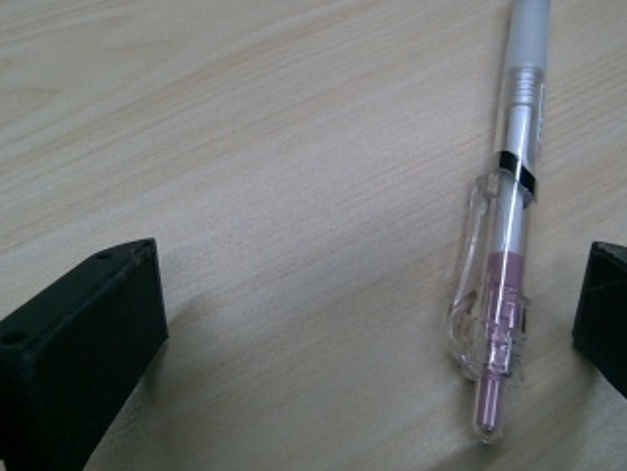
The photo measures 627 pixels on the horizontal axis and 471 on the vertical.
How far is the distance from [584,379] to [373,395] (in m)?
0.049

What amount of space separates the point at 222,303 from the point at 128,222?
0.114 feet

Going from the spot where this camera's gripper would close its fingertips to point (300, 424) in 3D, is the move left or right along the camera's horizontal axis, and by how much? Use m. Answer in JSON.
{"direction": "left", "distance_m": 0.018}

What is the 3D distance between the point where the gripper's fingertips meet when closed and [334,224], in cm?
1.3

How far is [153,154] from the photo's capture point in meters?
0.123

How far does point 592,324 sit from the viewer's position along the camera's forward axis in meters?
0.080

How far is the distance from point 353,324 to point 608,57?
11.9 centimetres

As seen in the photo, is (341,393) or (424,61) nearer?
(341,393)

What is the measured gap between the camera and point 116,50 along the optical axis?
0.141 m

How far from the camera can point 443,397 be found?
0.311ft

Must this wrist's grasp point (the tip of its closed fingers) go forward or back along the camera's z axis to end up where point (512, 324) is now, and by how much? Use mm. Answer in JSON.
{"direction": "back", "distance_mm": 17}

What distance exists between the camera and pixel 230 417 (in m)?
0.095

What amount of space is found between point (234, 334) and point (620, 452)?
0.090 m

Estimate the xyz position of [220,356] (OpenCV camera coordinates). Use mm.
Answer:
(-22, 28, 100)

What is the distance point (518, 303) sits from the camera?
0.318 ft

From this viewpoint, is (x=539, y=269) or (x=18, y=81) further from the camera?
(x=18, y=81)

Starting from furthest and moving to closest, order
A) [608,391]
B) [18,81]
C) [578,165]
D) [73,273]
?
[18,81], [578,165], [608,391], [73,273]

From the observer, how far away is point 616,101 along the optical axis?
0.409ft

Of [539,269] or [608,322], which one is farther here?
[539,269]

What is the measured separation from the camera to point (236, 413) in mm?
95

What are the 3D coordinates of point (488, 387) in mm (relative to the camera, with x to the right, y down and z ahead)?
(38, 33, 90)

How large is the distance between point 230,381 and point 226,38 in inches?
4.26

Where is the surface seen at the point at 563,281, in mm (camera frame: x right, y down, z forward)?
(63, 12, 104)

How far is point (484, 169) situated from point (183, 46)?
0.103 m

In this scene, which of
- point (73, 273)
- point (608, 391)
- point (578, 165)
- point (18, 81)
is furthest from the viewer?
point (18, 81)

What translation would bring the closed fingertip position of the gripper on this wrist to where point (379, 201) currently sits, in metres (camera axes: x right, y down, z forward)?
(0.003, -0.016, 0.003)

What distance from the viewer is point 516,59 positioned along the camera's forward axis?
123mm
